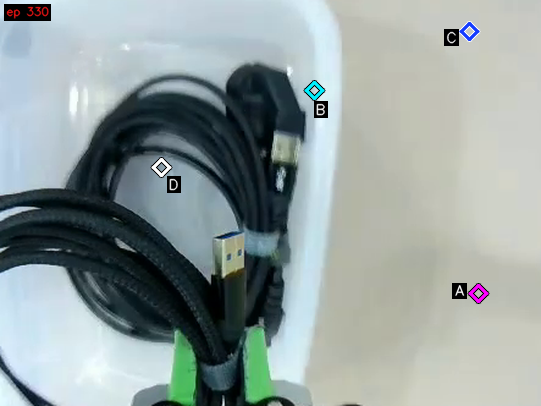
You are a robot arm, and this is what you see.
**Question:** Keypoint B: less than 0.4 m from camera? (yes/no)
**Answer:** yes

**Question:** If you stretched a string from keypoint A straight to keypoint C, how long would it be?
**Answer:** 0.185 m

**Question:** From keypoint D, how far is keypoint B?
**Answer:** 0.155 m

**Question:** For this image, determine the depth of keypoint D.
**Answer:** 0.305 m

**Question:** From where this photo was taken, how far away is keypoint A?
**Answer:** 0.300 m

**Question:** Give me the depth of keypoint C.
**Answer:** 0.269 m

